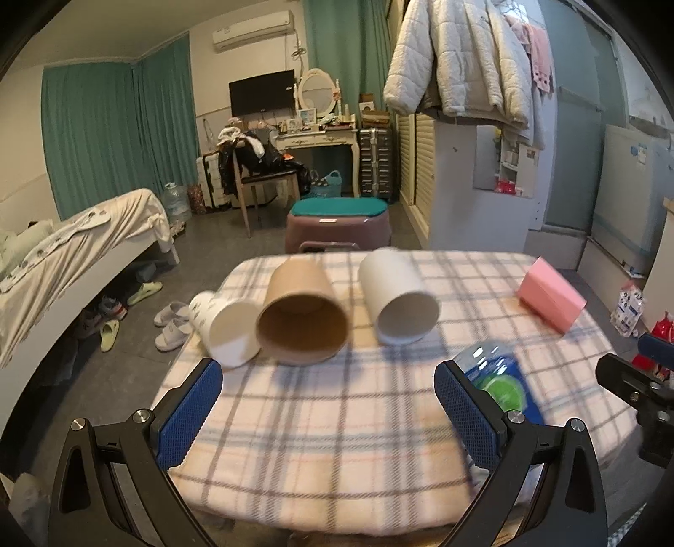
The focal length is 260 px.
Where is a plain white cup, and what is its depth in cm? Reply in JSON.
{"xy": [403, 312], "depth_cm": 25.3}
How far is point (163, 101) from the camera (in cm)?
219.4
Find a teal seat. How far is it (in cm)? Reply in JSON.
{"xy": [314, 205], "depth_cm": 83.9}
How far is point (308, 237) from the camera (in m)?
0.780
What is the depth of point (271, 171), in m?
1.681
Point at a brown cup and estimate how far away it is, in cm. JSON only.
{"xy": [303, 323], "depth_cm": 29.9}
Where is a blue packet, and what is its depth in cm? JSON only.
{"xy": [499, 377], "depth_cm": 14.5}
